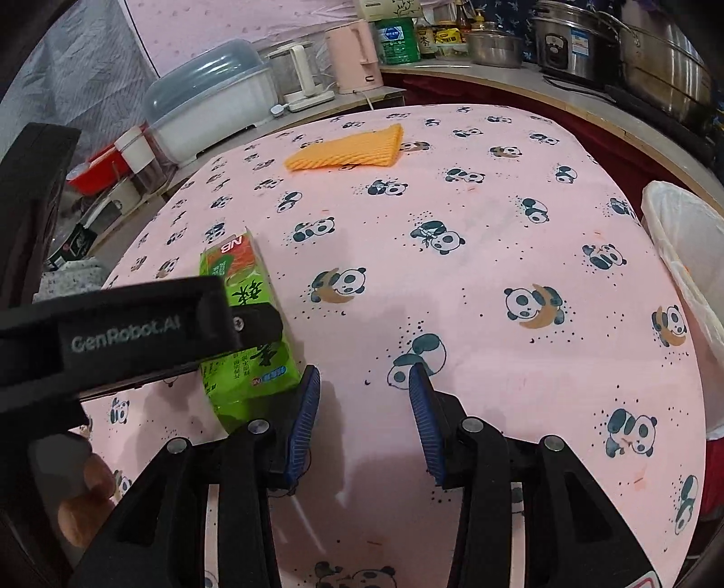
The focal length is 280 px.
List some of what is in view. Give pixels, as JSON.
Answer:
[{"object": "lined bin", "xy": [683, 244]}]

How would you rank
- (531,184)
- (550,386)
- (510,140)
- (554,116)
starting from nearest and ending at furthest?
(550,386), (531,184), (510,140), (554,116)

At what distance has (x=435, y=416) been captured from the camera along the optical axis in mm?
85

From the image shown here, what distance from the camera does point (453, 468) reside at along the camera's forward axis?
0.065 meters

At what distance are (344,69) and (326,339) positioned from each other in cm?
86.6

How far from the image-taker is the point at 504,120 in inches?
11.22

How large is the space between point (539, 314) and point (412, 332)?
0.230 feet

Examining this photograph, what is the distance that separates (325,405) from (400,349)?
46 millimetres

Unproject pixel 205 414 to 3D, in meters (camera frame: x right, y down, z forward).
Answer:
(-0.092, 0.064, 0.135)

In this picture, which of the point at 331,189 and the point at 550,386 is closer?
the point at 550,386

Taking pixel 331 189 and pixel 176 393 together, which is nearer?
pixel 176 393

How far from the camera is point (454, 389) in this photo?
0.119 metres

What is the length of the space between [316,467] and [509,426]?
8.6 centimetres

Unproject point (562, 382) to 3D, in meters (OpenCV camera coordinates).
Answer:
(0.093, 0.037, 0.103)

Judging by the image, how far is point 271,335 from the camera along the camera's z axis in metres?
0.119

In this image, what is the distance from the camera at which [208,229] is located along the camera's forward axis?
10.66 inches

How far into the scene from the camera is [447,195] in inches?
8.12

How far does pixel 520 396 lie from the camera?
0.351 ft
